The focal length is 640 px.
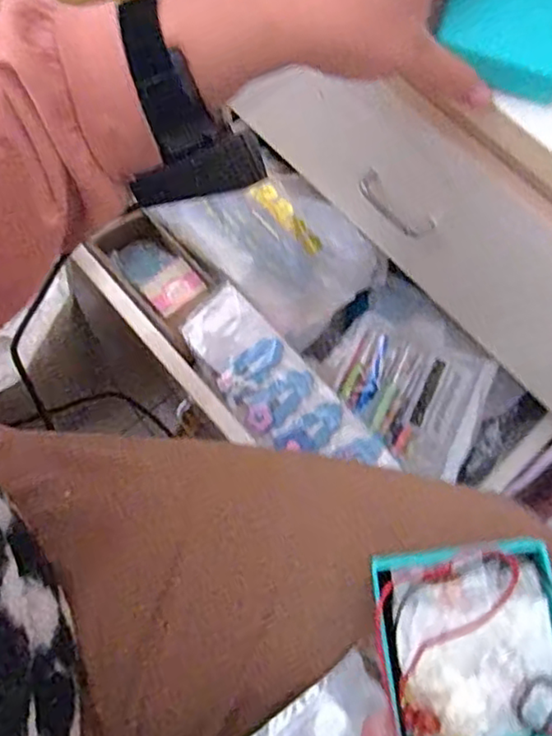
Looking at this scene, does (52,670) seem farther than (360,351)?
No

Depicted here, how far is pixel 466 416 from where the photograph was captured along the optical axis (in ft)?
1.853

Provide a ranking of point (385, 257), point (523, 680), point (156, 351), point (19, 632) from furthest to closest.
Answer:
point (385, 257) → point (156, 351) → point (523, 680) → point (19, 632)

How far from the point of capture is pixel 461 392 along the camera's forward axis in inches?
22.42

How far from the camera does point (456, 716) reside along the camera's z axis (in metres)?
0.265

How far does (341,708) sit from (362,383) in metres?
0.318

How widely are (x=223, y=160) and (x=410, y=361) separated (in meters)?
0.300

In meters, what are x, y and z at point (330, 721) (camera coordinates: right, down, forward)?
(0.024, 0.153, 0.300)

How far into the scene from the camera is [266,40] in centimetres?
30.3

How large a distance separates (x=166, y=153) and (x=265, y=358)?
27.6cm

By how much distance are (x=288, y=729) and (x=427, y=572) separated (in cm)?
9.7

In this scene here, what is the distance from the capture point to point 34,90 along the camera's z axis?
0.920 ft

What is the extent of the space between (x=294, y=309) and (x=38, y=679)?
383mm

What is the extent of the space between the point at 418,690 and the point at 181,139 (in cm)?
27.4

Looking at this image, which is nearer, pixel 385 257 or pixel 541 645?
pixel 541 645

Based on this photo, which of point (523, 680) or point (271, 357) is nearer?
point (523, 680)

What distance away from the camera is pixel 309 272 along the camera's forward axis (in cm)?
58.9

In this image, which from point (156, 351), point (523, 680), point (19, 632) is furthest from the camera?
point (156, 351)

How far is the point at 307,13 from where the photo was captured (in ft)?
0.969

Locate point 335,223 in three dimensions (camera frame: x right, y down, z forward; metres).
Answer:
(0.057, -0.139, 0.598)

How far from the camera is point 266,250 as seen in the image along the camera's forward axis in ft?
1.910

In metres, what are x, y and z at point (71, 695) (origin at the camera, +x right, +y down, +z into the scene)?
(-0.094, 0.148, 0.318)

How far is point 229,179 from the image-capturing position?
0.348 metres
